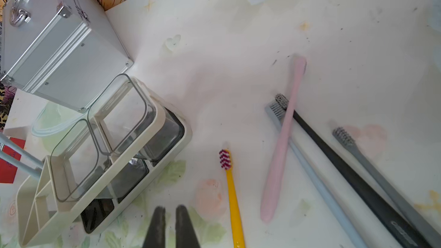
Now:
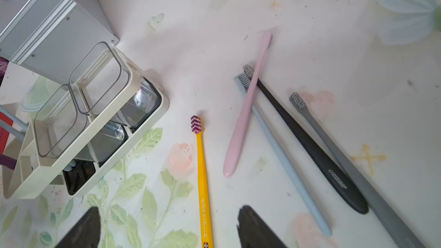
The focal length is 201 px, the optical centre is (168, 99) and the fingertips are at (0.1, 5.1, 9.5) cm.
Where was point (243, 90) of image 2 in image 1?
[276, 121]
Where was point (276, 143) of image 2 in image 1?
[323, 185]
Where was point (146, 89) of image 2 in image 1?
[168, 121]
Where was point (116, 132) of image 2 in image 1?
[137, 166]
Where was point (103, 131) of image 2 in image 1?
[123, 169]
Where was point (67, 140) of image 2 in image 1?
[88, 183]
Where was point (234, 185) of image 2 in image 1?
[273, 232]
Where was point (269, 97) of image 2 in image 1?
[308, 131]
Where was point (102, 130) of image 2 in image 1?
[123, 168]
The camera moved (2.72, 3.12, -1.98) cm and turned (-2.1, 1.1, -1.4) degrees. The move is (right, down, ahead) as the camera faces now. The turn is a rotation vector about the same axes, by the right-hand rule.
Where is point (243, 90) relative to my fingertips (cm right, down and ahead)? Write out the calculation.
In image 1: (276, 121)
Lens distortion: small
Without the rotation = (276, 121) rotated by (2.1, -1.1, 1.4) degrees = (270, 116)
Disparity in x = 270 - 243 = 27 px
Pixels from centre = 270 - 168 = 102 px
Depth = (focal length * move right - pixels from centre * move ahead) / disparity = (201 * 2.72 - 102 * (-1.98)) / 27 = (546.72 - (-201.96)) / 27 = 748.68 / 27 = 27.7 cm
Right of the camera = (x - centre x) * depth / focal length = (243 - 168) * 27.7 / 201 = 10.3 cm
Down from the camera = (y - centre y) * depth / focal length = (90 - 99) * 27.7 / 201 = -1.2 cm
Offset = (right, down, depth) - fingertips = (10.3, -1.2, 27.7) - (0.1, 5.1, 9.5) = (10.2, -6.3, 18.2) cm
Would the fingertips close on that exact spot? no
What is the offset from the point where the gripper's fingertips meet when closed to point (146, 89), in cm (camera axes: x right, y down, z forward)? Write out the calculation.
In image 1: (168, 121)
Lens distortion: small, but non-square pixels can throw off triangulation
Depth: about 29.4 cm
Right of the camera: about -3.3 cm
Down from the camera: about -1.3 cm
Offset = (right, down, depth) - fingertips = (-3.3, -1.3, 29.4) - (0.1, 5.1, 9.5) = (-3.4, -6.4, 19.9) cm
Would the fingertips close on that exact spot? no
